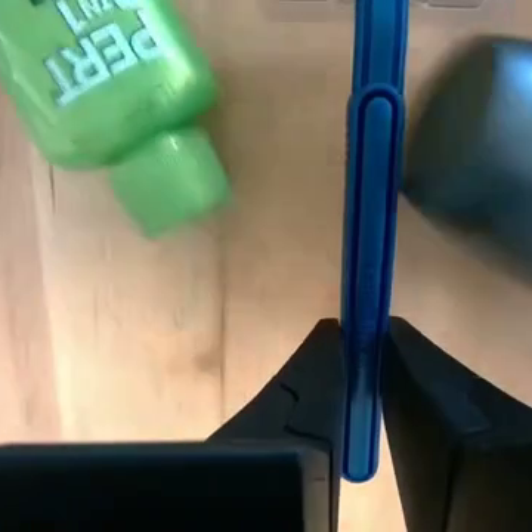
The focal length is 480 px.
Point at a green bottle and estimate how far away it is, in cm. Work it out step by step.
Location: (101, 68)
Edges: (31, 135), (193, 38)
Span in the image = sqrt((193 - 31)^2 + (135 - 38)^2) = 189 px
Physical span ≈ 3.5 cm
Distance from the camera = focal length * physical span / span in the image = 480 * 3.5 / 189 = 8.9 cm
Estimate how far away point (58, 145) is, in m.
0.087
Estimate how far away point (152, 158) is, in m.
0.093
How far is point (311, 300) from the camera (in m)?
0.127
